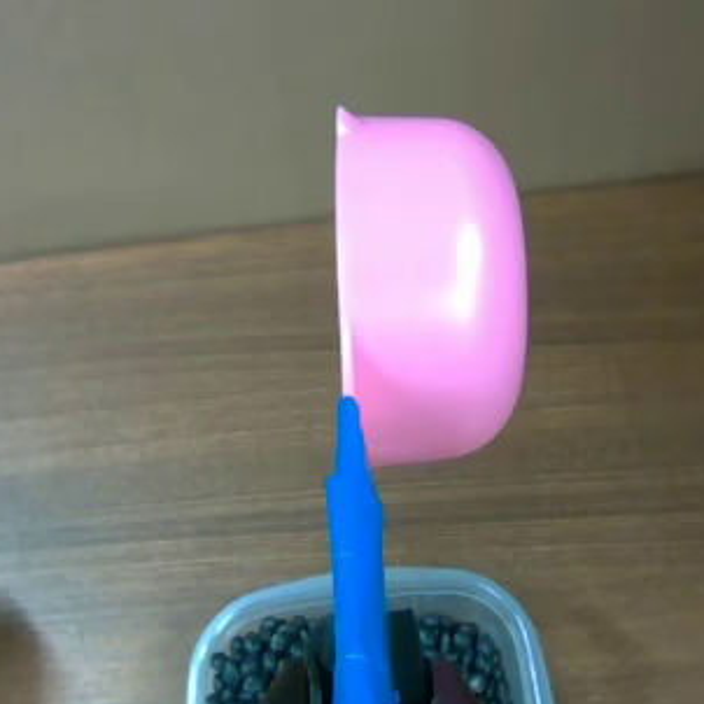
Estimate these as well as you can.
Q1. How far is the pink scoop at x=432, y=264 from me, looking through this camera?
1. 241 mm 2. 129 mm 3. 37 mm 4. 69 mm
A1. 2.

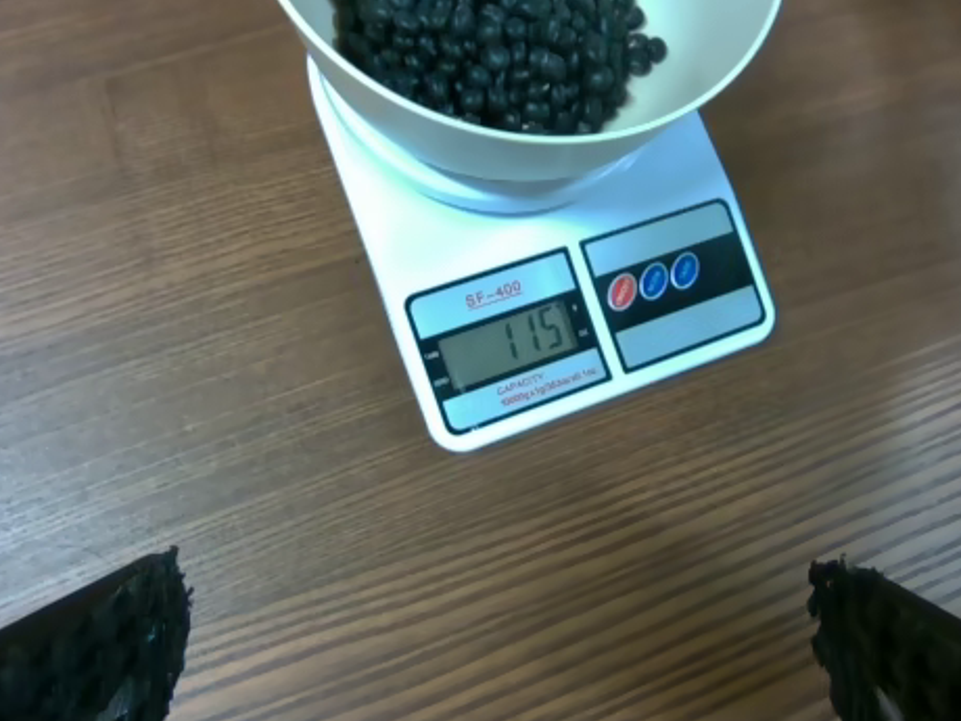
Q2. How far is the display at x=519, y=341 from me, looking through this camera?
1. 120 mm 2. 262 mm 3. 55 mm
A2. 2.

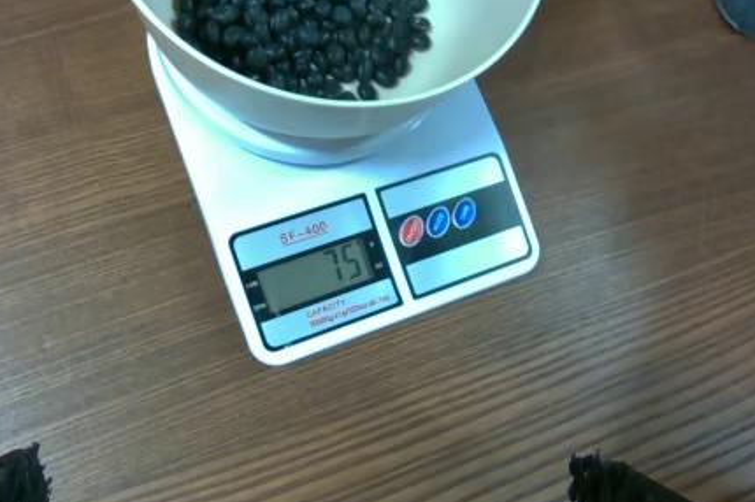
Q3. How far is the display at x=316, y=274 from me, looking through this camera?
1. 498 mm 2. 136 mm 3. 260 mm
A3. 3.

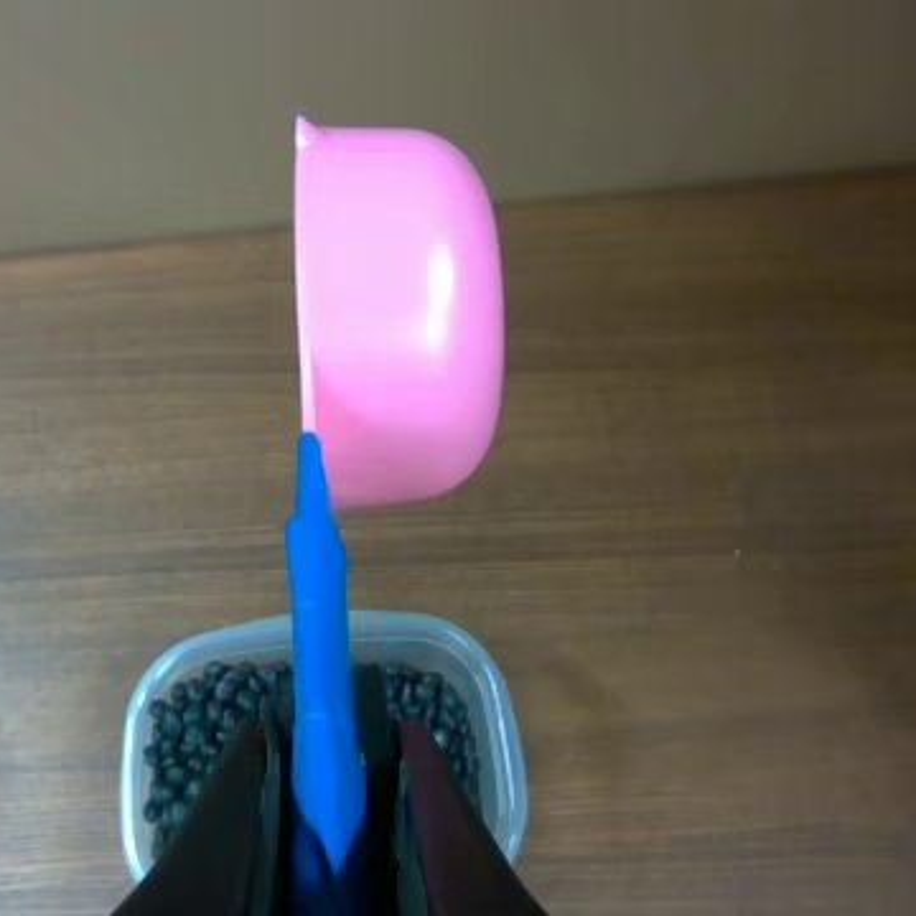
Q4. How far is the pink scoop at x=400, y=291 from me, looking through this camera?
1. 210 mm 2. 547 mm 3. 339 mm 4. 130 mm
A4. 4.

